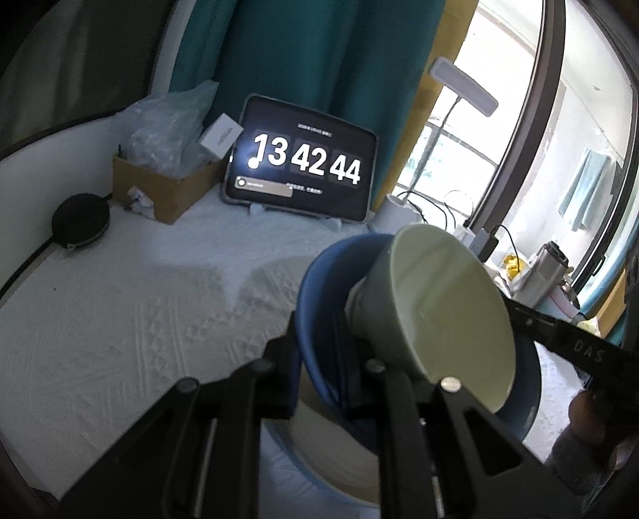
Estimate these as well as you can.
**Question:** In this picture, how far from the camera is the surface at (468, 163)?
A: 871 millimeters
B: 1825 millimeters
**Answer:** B

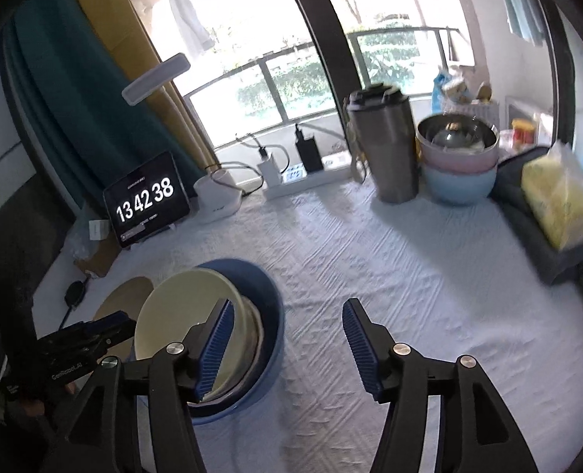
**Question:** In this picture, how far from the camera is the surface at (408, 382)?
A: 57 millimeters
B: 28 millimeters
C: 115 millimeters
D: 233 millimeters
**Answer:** A

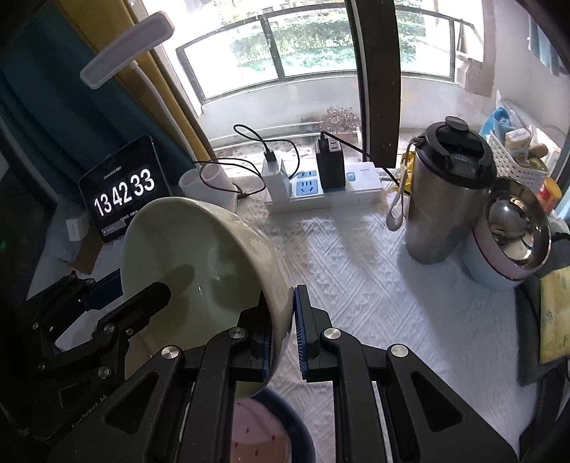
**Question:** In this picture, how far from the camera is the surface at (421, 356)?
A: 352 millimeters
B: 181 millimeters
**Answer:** B

